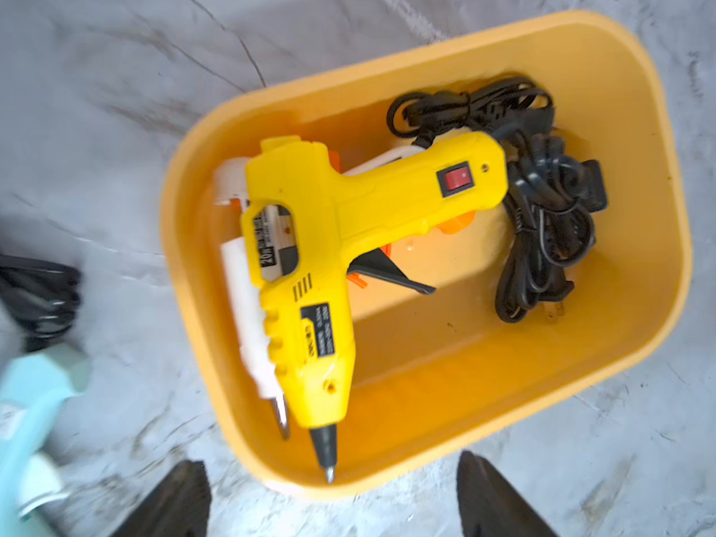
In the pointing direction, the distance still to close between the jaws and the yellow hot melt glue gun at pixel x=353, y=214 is 3.2 inches.
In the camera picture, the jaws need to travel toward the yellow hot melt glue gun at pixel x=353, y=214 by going up.
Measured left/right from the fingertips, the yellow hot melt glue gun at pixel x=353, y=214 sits 0.3 inches right.
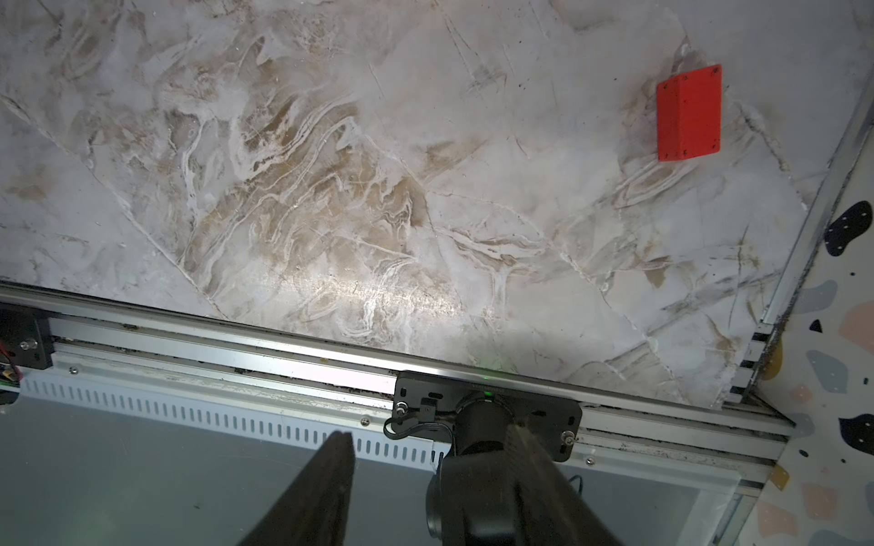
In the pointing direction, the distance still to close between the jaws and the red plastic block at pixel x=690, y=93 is 7.7 inches.
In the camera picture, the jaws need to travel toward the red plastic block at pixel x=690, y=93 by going up.
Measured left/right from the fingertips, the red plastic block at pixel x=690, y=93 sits 7.5 inches right.
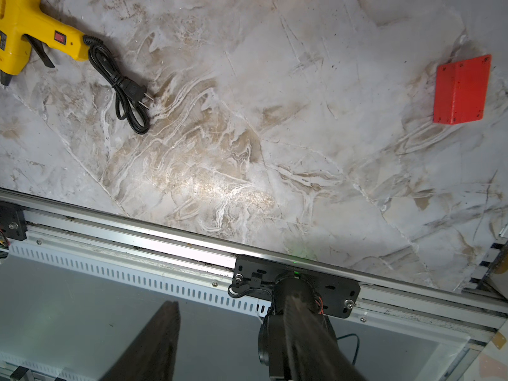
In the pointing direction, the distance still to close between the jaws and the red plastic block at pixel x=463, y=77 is 7.0 inches.
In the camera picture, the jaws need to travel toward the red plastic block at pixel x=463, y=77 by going up.
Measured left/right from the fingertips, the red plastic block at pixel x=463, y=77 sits 9.0 inches right.
